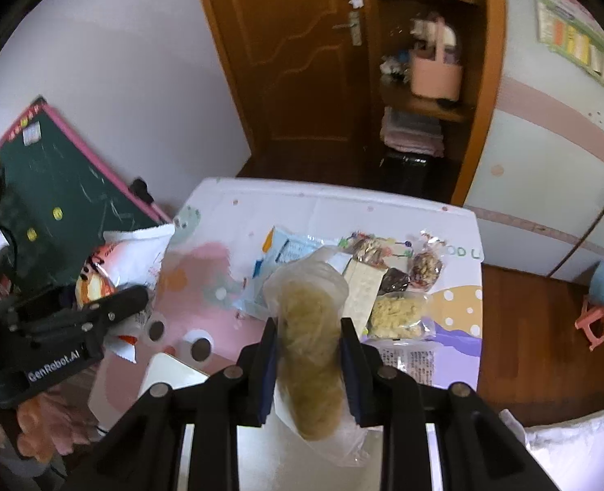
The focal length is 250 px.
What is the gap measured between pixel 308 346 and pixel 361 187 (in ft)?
4.665

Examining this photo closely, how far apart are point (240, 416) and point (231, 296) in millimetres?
360

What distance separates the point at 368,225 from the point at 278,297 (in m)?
0.347

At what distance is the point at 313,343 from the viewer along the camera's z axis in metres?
0.104

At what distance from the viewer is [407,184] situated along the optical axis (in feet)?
3.507

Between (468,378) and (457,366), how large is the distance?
0.084ft

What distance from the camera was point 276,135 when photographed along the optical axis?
1.574 meters

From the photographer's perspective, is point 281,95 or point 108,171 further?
point 281,95

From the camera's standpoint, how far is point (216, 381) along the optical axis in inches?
2.69

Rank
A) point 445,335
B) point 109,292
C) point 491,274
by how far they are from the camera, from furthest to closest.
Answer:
1. point 491,274
2. point 445,335
3. point 109,292

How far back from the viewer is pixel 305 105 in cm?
132.6

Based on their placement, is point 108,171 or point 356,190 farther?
point 108,171

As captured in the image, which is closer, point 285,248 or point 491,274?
point 285,248

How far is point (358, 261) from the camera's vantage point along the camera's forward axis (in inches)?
14.28

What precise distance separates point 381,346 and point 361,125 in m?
1.357

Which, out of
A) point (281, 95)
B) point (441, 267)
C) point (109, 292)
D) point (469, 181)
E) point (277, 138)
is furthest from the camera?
point (277, 138)

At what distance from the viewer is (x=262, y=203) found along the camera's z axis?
1.718ft

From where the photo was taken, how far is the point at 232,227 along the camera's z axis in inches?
19.59

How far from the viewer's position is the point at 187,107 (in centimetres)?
106.2

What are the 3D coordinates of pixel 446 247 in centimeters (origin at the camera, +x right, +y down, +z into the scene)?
(25.5, 0.1, 38.7)

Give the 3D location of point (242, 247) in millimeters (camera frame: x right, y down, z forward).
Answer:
(-112, 3, 463)

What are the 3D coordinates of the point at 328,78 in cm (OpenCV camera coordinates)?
(13.9, -91.6, 113.9)

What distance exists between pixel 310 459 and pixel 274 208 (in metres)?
0.450
